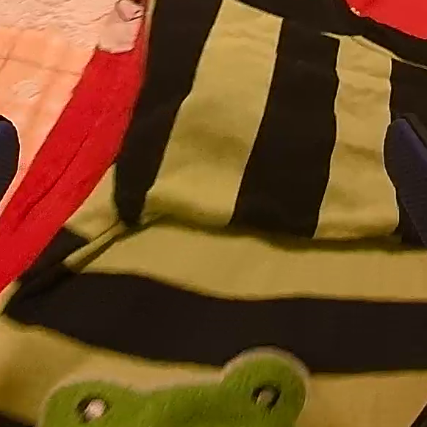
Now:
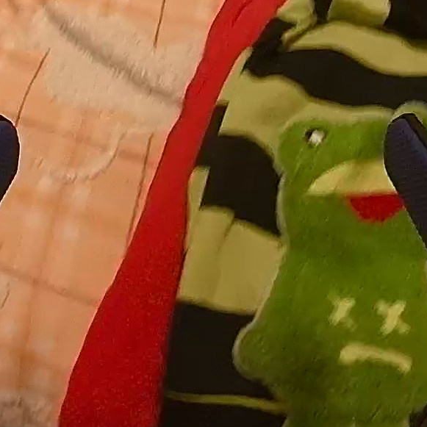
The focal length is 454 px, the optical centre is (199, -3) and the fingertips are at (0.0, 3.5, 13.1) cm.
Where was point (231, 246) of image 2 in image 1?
out of view
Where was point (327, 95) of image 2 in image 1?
[120, 346]
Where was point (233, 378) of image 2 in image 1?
out of view
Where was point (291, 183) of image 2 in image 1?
out of view
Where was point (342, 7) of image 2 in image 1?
[164, 208]
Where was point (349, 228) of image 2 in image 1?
out of view
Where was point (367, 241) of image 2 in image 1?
out of view
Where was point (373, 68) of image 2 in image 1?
[206, 294]
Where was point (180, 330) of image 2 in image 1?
out of view
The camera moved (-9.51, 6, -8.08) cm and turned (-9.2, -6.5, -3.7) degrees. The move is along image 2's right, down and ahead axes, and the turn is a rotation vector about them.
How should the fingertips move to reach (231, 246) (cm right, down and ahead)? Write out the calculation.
Same point in image 1: out of view, so can't triangulate
Depth by eye ≈ 17.5 cm
Right of the camera ≈ 1.4 cm
Down from the camera ≈ 10.8 cm
Offset = (right, down, depth) - fingertips = (1.4, 10.8, 17.5) - (0.0, 3.5, 13.1) = (1.4, 7.3, 4.4) cm
Is that point where the fingertips would close? no
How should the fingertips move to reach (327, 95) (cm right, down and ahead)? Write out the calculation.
Same point in image 1: (120, 346)
Lens distortion: too large to triangulate
Depth by eye ≈ 24.7 cm
Right of the camera ≈ 7.3 cm
Down from the camera ≈ 5.6 cm
Offset = (right, down, depth) - fingertips = (7.3, 5.6, 24.7) - (0.0, 3.5, 13.1) = (7.3, 2.1, 11.6) cm
Is that point where the fingertips would close? no
